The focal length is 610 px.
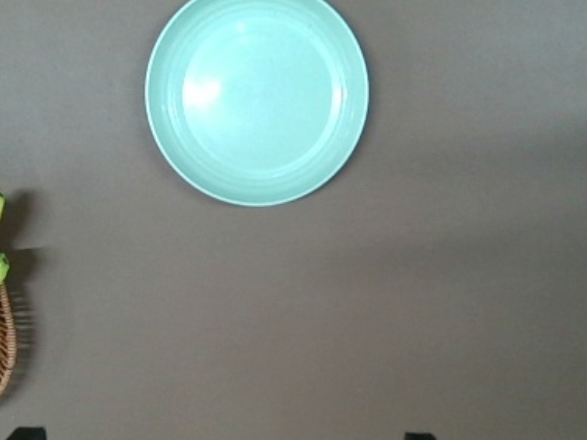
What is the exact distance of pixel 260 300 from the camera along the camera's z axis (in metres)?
0.59

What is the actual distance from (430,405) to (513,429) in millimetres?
92

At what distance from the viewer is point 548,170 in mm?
585

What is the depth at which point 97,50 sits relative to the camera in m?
0.55

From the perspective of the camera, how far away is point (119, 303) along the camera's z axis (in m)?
0.59

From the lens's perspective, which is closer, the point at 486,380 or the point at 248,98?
the point at 248,98

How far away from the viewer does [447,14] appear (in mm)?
558

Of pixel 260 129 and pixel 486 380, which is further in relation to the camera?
pixel 486 380

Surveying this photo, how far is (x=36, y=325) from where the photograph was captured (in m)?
0.59

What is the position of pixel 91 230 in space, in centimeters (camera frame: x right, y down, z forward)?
(-19.7, 1.1, 57.8)

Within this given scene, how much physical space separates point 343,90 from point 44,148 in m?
0.28

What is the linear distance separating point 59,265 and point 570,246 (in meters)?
0.50

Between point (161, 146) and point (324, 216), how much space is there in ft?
0.55

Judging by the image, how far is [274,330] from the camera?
0.60 metres

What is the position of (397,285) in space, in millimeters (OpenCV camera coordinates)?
(102, 65, 597)

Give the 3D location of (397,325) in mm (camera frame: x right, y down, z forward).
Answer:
(103, 106, 604)

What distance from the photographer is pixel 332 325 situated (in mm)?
602

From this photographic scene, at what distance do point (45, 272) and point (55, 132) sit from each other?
13.8 centimetres

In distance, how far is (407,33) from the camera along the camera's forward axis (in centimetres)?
56.0

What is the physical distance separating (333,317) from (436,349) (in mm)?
109
